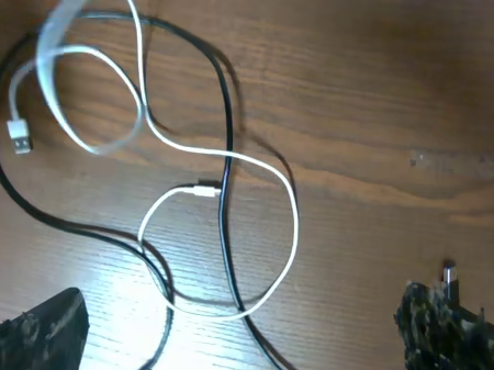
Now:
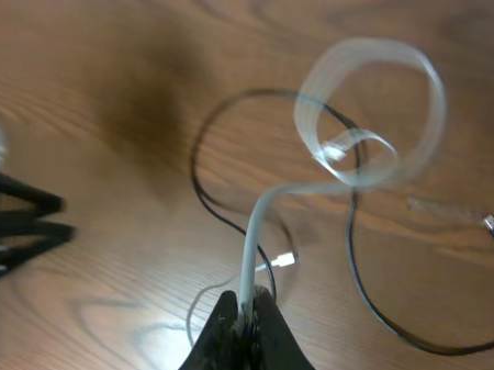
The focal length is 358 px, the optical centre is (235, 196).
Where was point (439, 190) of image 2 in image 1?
[452, 134]
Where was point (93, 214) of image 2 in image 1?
out of view
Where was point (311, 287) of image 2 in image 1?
[290, 293]
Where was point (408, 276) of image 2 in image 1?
[417, 257]
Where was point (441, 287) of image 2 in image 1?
[459, 264]
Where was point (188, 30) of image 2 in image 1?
out of view
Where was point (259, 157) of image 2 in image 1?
[189, 113]
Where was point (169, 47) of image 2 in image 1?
out of view
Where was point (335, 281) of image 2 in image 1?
[322, 280]
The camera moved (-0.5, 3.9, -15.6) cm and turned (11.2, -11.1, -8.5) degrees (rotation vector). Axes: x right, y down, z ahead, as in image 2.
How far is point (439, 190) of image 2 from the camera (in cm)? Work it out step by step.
In image 1: (452, 134)
Lens distortion: small
Without the rotation = (452, 134) rotated by (-11.2, 11.1, 8.5) degrees = (562, 244)
Disparity in x = 562 - 439 = 123 px
Pixels from centre = 562 - 235 = 327 px
Depth = (focal length * move right - pixels from centre * move ahead) / disparity = (358 * (-0.5) - 327 * (-15.6)) / 123 = (-179 - (-5101.2)) / 123 = 4922.2 / 123 = 40.0 cm
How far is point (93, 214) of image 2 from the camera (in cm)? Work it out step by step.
In image 1: out of view, so can't triangulate
Estimated depth ~ 49.4 cm
